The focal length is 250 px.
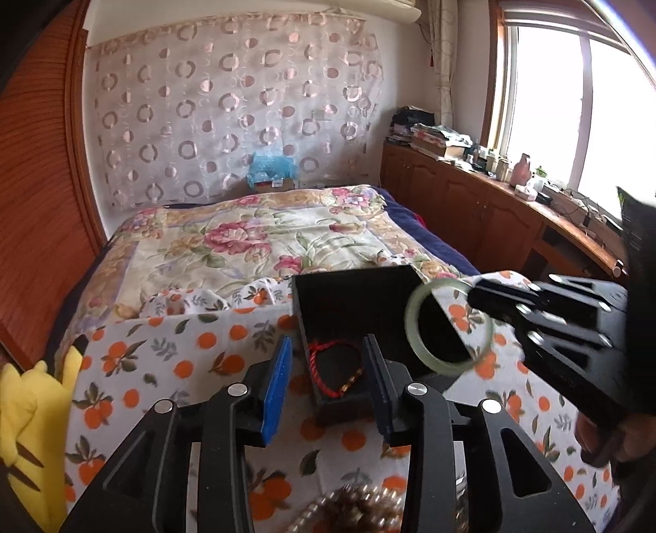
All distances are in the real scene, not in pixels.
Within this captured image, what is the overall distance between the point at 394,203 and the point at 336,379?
49.89 inches

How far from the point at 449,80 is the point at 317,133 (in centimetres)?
121.8

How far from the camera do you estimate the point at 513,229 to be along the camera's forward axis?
105.7 cm

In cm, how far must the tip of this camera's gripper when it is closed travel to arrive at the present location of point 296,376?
10.4

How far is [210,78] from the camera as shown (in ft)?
3.96

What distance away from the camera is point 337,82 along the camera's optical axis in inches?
59.49

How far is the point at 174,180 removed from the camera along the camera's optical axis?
156.5 centimetres

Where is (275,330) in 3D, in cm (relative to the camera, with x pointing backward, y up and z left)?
(-25.4, -5.3, 5.4)

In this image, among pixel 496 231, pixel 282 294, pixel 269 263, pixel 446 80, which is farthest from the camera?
pixel 446 80

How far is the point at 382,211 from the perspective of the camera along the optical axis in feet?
4.02

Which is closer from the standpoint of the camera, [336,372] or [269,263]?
[336,372]

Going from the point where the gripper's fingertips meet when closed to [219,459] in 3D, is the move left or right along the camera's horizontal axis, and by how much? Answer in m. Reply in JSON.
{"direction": "left", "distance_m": 0.026}

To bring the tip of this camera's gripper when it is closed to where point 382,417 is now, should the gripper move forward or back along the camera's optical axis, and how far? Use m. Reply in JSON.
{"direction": "back", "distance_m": 0.059}

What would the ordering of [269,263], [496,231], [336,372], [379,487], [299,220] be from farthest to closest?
[496,231] → [299,220] → [269,263] → [336,372] → [379,487]

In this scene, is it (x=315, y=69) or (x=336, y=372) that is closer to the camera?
(x=336, y=372)

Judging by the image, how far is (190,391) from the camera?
0.19 meters

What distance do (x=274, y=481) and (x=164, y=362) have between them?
156mm

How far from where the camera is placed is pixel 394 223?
45.04 inches

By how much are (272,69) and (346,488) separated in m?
2.09

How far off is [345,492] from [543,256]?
134.7 centimetres

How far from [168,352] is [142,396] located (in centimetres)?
5.7

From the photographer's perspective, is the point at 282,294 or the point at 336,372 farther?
the point at 282,294

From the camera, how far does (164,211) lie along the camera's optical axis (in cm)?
105.2

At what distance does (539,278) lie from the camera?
1.18 meters

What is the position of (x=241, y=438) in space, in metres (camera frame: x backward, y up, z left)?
(-0.062, -0.048, 0.026)

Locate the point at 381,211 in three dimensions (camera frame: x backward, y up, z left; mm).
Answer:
(-1225, 342, -269)

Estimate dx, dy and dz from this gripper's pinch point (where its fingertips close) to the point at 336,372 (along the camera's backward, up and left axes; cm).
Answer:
(-8.8, -5.0, -0.8)
